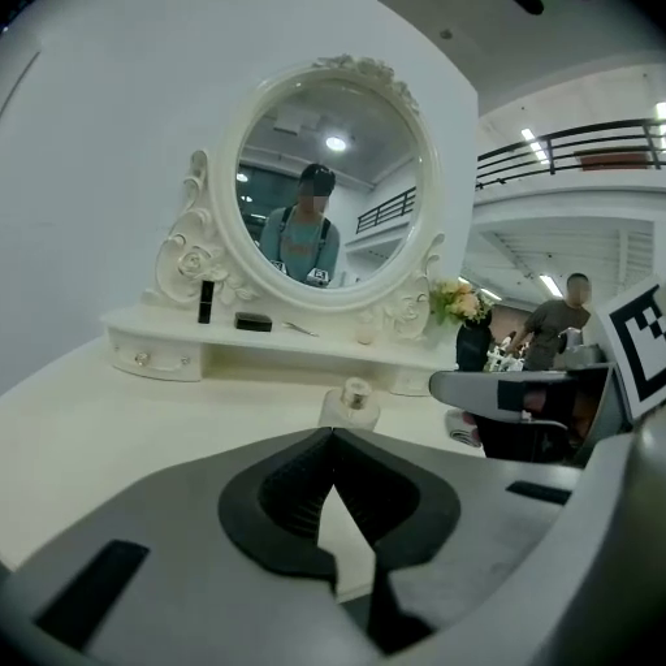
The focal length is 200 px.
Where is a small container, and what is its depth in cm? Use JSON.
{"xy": [351, 406], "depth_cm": 20.7}
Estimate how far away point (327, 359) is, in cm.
45.0
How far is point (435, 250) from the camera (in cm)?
46.8
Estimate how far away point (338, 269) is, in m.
0.450
